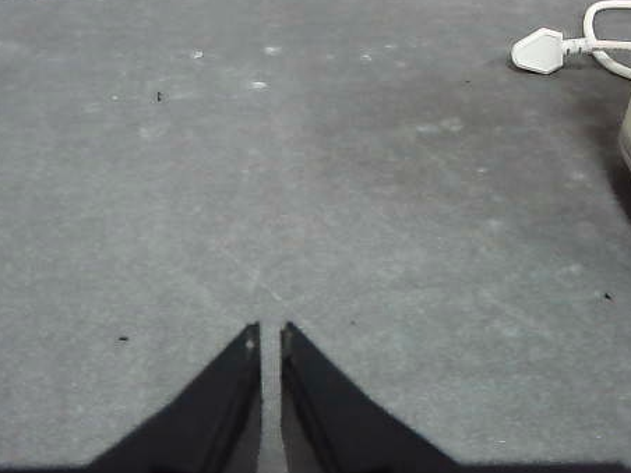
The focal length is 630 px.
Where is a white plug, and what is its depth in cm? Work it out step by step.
Location: (543, 50)
Opposite edges: (512, 45), (564, 55)
Apparent size = √((564 - 512)² + (55 - 45)²) = 53 px
Physical size ≈ 3.9 cm
Distance = focal length · physical size / apparent size = 630 · 3.9 / 53 = 46.4 cm
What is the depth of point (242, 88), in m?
0.485
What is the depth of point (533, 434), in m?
0.235
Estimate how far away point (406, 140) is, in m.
0.414
